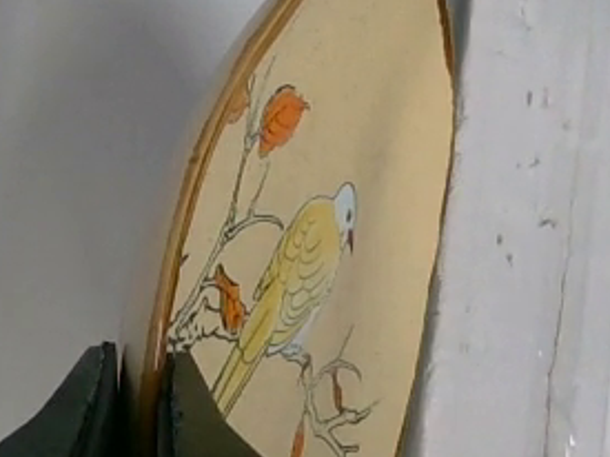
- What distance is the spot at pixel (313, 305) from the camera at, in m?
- About 0.235 m.
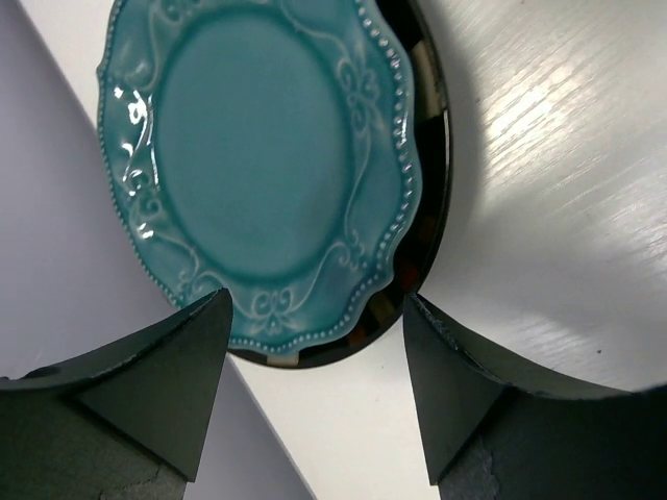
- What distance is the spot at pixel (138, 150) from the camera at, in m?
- About 0.239 m.
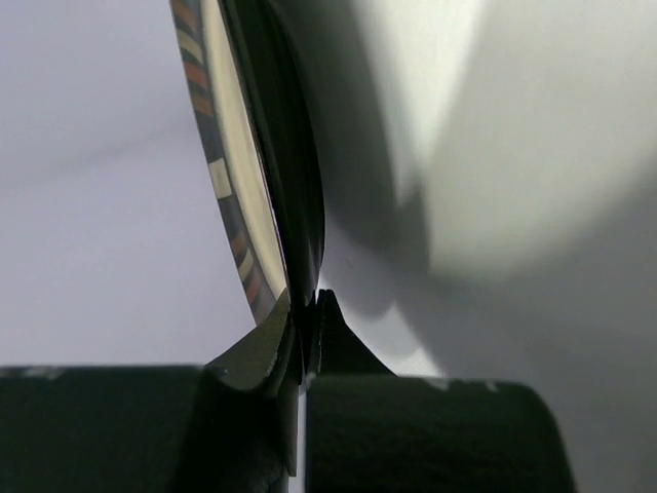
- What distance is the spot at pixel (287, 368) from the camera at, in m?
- About 0.077 m.
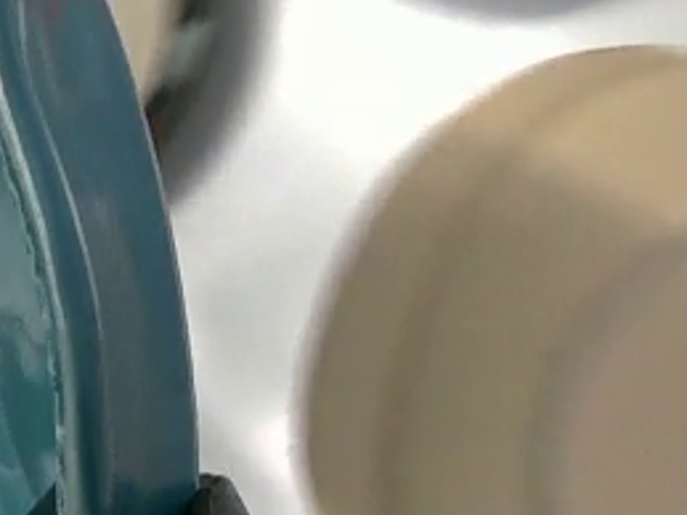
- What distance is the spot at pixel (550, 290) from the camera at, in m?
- About 0.275 m.
